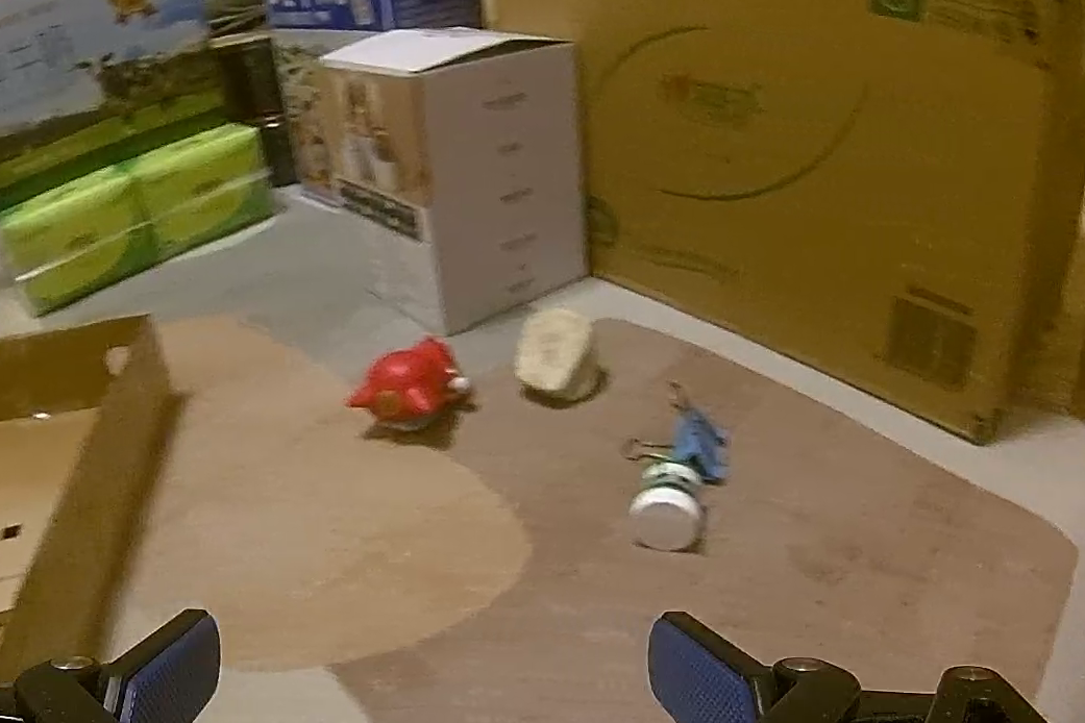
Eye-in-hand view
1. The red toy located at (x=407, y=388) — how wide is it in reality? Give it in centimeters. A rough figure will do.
6 centimeters
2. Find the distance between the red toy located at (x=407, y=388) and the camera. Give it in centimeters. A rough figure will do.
42 centimeters
